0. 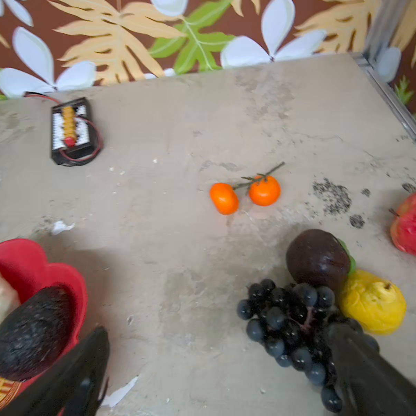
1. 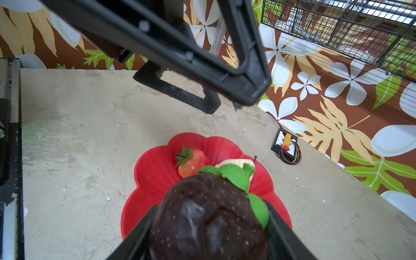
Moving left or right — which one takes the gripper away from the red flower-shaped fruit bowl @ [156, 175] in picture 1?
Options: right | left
right
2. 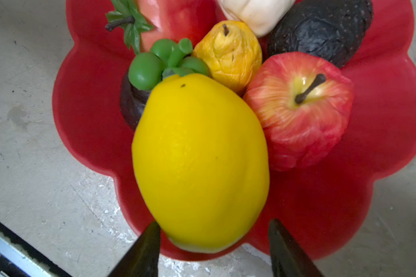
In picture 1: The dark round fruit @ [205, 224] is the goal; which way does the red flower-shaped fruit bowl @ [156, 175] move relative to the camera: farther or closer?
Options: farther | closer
closer
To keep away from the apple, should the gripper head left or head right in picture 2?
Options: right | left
left
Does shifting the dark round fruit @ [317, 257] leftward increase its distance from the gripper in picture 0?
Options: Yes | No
No
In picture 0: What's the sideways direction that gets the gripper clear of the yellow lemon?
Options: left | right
left
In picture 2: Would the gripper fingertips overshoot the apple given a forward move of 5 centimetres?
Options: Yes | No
Yes
